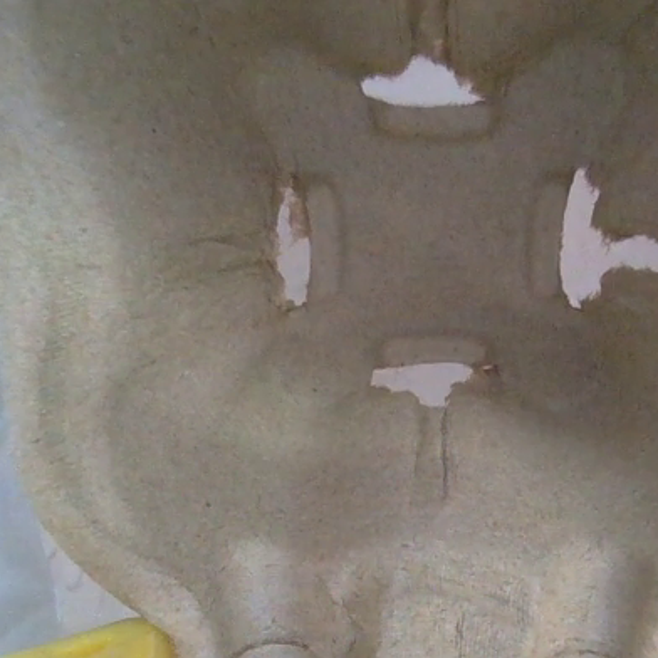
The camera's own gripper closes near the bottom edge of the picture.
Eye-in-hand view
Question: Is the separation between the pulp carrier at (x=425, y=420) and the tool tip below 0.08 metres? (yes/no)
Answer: Yes

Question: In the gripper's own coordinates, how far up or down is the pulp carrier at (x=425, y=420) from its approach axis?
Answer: 0.028 metres up

